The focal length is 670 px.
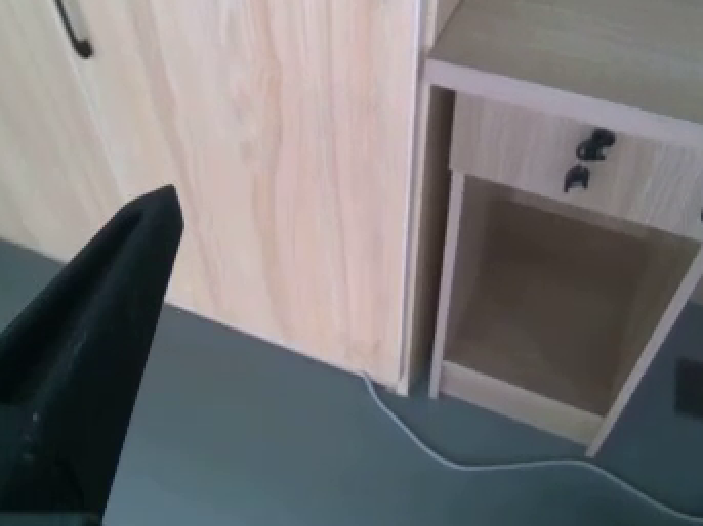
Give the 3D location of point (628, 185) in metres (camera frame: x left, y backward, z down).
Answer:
(-0.250, -0.597, -0.070)

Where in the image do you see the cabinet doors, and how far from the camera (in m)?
(234, 78), 0.668 m

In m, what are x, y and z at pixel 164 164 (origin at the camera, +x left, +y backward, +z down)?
(0.223, -0.809, -0.118)

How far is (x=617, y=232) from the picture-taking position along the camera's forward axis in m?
1.079

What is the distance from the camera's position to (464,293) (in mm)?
930

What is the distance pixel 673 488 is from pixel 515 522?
232 mm

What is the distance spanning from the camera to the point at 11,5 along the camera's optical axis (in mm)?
720

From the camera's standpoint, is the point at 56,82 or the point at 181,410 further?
the point at 181,410

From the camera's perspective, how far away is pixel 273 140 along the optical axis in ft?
2.331

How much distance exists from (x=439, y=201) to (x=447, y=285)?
0.379 feet

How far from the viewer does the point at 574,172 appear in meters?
0.583

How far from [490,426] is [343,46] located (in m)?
0.638

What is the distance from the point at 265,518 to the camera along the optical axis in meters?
0.932

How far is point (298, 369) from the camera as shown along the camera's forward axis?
106.1cm

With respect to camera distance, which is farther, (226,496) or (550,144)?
(226,496)

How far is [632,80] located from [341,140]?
277 millimetres

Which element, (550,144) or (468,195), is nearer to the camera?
(550,144)

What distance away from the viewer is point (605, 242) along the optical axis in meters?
1.067
